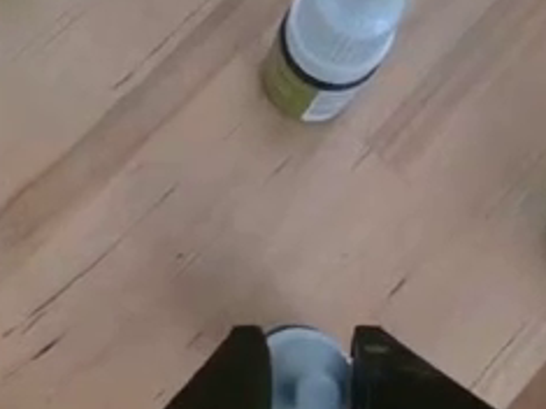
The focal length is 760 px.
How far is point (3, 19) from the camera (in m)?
0.148
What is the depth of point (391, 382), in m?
0.085
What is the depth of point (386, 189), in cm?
15.3
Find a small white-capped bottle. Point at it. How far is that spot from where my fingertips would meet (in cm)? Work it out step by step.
Where the fingertips would meet: pixel (314, 355), depth: about 10.9 cm
Small white-capped bottle: pixel (335, 38), depth: about 11.5 cm
Forward = object depth - fingertip depth = 11.5 - 10.9 = 0.6 cm
Right of the fingertips: about 0.4 cm
Down from the fingertips: about -4.7 cm
Total distance = sqrt(forward^2 + right^2 + down^2) = sqrt(0.6^2 + 0.4^2 + (-4.7)^2) = 4.8 cm
